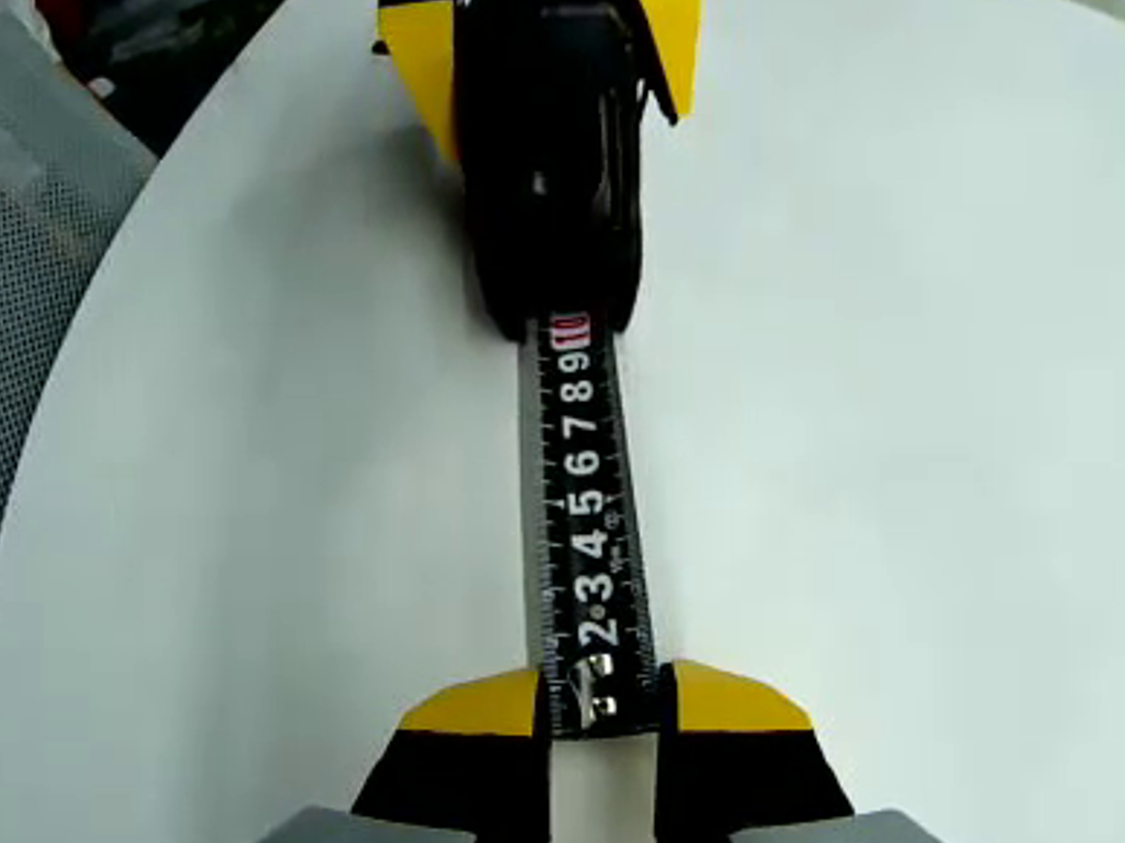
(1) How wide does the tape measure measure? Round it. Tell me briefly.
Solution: Just about 1 inch.
